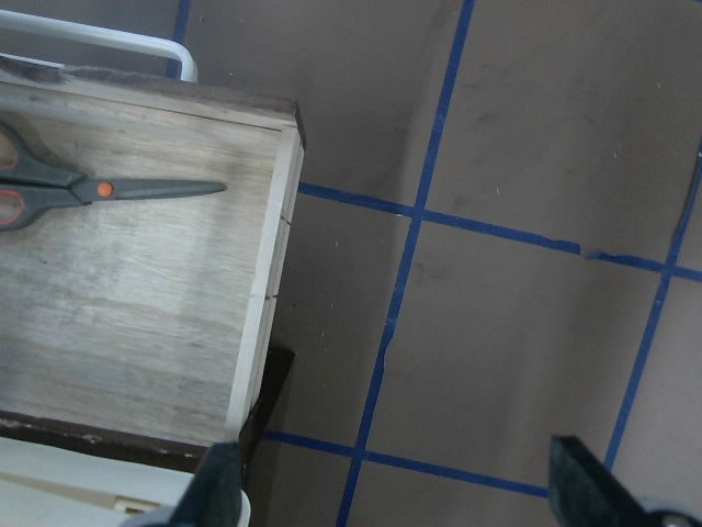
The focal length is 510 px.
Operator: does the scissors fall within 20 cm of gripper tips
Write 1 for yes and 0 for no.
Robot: 0
